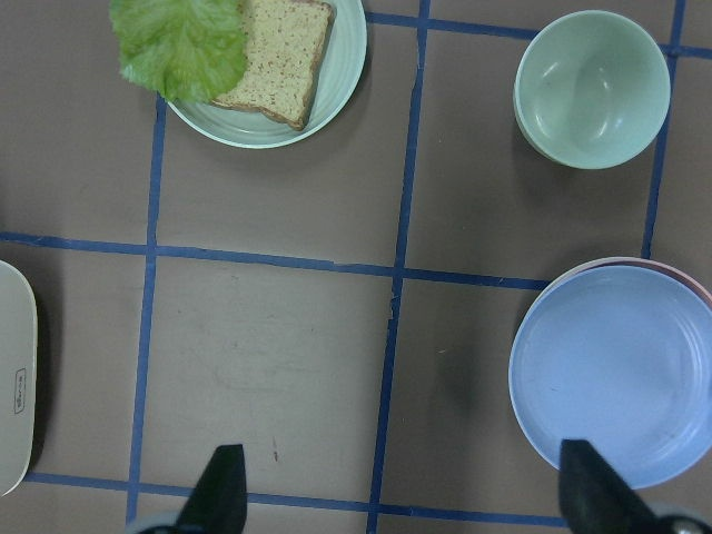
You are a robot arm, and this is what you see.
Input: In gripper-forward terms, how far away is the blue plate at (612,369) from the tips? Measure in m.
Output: 0.344 m
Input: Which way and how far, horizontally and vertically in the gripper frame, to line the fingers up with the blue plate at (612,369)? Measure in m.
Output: 0.235 m right, 0.082 m down
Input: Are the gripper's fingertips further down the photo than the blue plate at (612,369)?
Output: yes
